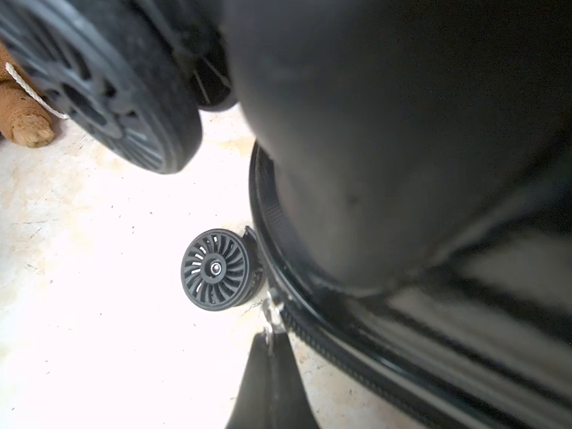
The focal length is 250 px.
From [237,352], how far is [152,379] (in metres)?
0.065

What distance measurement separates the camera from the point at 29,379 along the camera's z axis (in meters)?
0.175

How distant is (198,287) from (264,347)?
114 mm

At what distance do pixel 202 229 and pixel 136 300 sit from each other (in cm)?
7.8

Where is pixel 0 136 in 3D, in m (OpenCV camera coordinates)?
(-0.362, -0.091, 0.284)

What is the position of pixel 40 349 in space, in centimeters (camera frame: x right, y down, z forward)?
(-19.7, 10.1, 18.3)

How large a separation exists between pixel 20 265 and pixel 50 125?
177mm

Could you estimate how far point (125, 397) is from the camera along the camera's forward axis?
0.172 meters

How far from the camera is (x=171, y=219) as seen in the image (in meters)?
0.235

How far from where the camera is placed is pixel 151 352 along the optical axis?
18.5 centimetres

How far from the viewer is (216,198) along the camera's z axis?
24.7cm

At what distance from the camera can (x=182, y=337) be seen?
190 millimetres

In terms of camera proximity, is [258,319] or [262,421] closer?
[262,421]

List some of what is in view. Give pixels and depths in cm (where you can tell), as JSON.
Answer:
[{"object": "spoked wheel", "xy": [216, 268], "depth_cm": 18.9}, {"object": "zipper track", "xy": [315, 345]}]

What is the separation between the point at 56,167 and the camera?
0.263 meters

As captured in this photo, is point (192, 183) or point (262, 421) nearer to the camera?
point (262, 421)

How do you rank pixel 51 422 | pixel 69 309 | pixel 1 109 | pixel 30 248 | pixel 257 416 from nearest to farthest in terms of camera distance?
pixel 257 416 < pixel 51 422 < pixel 69 309 < pixel 30 248 < pixel 1 109

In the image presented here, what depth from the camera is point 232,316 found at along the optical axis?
0.197m
